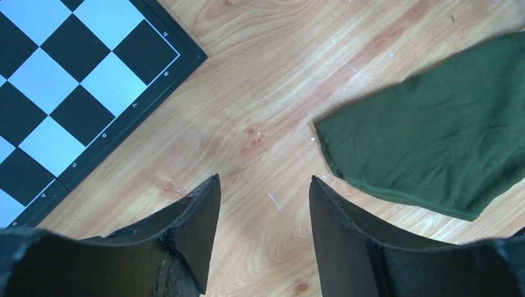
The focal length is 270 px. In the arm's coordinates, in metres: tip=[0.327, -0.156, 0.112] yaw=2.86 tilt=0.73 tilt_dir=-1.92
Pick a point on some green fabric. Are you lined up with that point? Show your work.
Green fabric: at (423, 145)
Spot straight below the gripper: (258, 151)
Gap right in the image ≈ 0.158 m
Gap up in the image ≈ 0.008 m
Image right, in the arm's axes = (cos(yaw), sin(yaw)) = (cos(2.86), sin(2.86)) = (-0.961, 0.278)
Image up, in the arm's axes = (-sin(yaw), cos(yaw)) = (-0.278, -0.961)
Move = gap right × image right + gap up × image up = 0.158 × (-0.961, 0.278) + 0.008 × (-0.278, -0.961) = (-0.154, 0.036) m
New position = tip + move = (0.327, -0.156) + (-0.154, 0.036) = (0.173, -0.120) m
Length of the move = √((-0.154)² + 0.036²) = 0.158 m
Lined up (within 0.02 m)? 0.158 ≥ 0.02, so no
